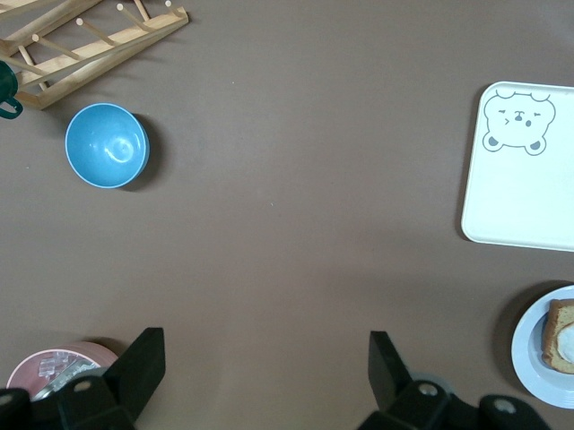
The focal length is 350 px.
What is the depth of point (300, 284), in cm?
62.0
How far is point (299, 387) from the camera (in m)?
0.641
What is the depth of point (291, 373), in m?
0.639
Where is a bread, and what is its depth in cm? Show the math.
Location: (559, 331)
Opposite edges: (558, 300), (558, 371)
Size in the image = 371 − 300 = 71 px
True size ≈ 11.7 cm
Distance = focal length × true size ÷ size in the image = 350 × 11.7 ÷ 71 = 57.7 cm
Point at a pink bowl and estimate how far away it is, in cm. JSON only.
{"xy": [24, 376], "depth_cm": 59.4}
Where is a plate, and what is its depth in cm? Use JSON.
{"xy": [551, 385], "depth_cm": 59.7}
